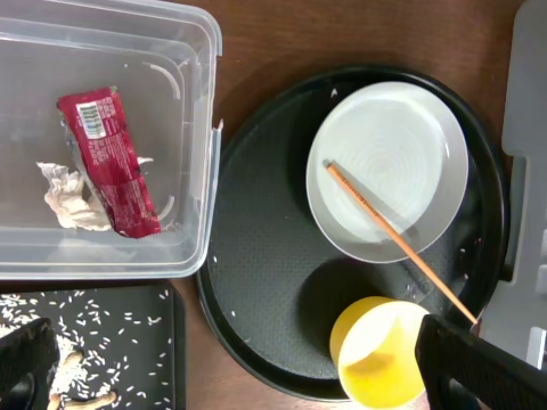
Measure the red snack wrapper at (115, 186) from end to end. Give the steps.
True size ≈ 13.4 cm
Opposite edges: (85, 92), (132, 237)
Apparent size = √((132 − 85)² + (237 − 92)²) = 152 px
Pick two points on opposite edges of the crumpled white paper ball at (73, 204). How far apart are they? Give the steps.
True size ≈ 6.7 cm
Opposite edges: (47, 163), (90, 230)
Apparent size = √((90 − 47)² + (230 − 163)²) = 80 px
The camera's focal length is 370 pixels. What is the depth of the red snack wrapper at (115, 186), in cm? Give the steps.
Distance = focal length × true size ÷ apparent size = 370 × 13.4 ÷ 152 = 32.6 cm
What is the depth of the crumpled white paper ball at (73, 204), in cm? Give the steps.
Distance = focal length × true size ÷ apparent size = 370 × 6.7 ÷ 80 = 31.0 cm
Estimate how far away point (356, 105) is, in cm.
38.0
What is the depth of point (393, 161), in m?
0.401
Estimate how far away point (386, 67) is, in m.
0.369
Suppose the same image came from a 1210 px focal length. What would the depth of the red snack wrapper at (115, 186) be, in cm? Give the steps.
Distance = focal length × true size ÷ apparent size = 1210 × 13.4 ÷ 152 = 106.7 cm
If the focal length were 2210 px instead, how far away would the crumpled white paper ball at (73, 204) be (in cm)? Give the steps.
Distance = focal length × true size ÷ apparent size = 2210 × 6.7 ÷ 80 = 185.1 cm
